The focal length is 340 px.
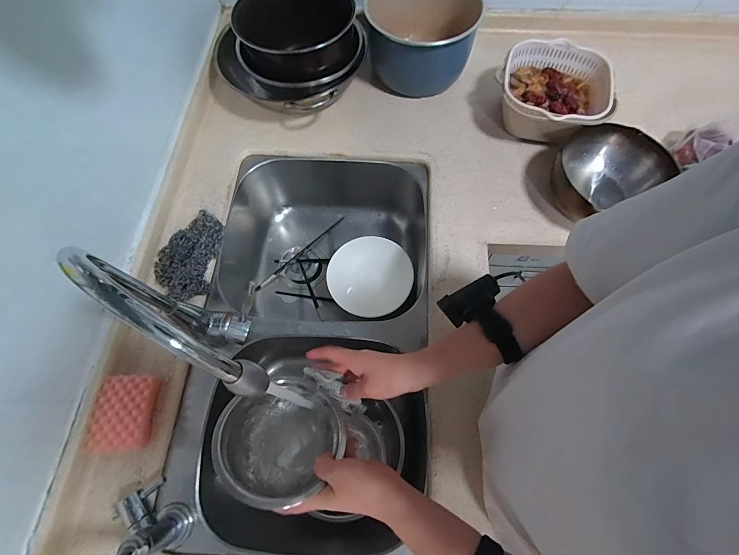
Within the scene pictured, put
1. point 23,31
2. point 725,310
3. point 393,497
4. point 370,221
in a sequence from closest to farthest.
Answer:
point 725,310
point 393,497
point 23,31
point 370,221

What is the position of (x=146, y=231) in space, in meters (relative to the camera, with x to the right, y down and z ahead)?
(-0.383, -0.080, 0.580)

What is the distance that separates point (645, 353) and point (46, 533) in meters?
0.672

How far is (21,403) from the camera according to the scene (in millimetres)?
402

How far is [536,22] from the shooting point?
2.837 ft

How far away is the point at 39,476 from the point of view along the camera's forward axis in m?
0.425

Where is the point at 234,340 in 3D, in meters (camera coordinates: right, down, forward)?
(-0.203, 0.095, 0.508)

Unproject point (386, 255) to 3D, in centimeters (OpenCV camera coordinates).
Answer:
(3.7, -4.6, 72.4)

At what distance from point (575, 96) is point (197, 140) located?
78.2 cm

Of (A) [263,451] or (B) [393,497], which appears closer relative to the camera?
(B) [393,497]

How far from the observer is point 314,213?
823mm

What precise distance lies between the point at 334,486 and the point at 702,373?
32.7 cm

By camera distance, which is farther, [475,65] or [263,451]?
[475,65]

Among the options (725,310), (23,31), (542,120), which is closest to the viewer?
(725,310)

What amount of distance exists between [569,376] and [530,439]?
67 mm

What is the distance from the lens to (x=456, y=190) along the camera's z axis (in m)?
0.650

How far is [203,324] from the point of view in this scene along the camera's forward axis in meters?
0.477

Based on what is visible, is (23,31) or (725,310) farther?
(23,31)

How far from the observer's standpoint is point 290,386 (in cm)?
45.1

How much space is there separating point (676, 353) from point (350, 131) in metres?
0.658

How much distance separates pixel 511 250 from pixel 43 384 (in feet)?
2.380

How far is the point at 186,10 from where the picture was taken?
0.676 metres

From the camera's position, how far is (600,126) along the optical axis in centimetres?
63.4
